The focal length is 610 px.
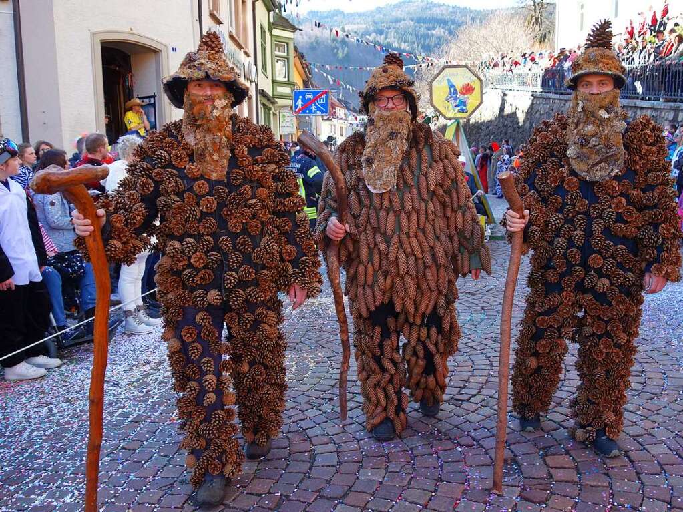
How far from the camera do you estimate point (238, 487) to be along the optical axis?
10.3 ft

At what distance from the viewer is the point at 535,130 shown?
3.57 meters

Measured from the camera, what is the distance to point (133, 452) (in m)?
3.55

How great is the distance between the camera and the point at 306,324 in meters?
6.20

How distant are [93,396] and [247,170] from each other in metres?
1.30

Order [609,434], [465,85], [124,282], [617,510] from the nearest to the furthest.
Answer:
[617,510]
[609,434]
[124,282]
[465,85]

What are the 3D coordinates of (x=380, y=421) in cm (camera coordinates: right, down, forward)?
(23, 99, 362)

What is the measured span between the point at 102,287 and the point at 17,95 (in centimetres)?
796

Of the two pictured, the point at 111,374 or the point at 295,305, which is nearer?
the point at 295,305

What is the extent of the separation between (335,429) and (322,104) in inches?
414

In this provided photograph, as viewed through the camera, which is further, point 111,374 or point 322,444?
point 111,374

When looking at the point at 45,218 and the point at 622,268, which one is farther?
the point at 45,218

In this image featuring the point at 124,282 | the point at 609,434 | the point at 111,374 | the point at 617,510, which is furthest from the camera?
the point at 124,282

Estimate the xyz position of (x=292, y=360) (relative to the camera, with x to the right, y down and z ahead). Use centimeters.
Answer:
(-41, 88, 512)

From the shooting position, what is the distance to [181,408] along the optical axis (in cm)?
300

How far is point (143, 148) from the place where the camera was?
120 inches

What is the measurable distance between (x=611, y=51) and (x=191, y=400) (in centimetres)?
286

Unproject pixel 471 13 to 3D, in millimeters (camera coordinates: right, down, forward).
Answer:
(12319, -23051, 57688)

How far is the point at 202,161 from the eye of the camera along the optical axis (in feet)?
10.0

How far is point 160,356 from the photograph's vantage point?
5.26 metres

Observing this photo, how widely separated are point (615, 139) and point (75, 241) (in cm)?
277

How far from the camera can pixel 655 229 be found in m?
3.19

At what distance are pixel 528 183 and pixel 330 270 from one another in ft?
4.07
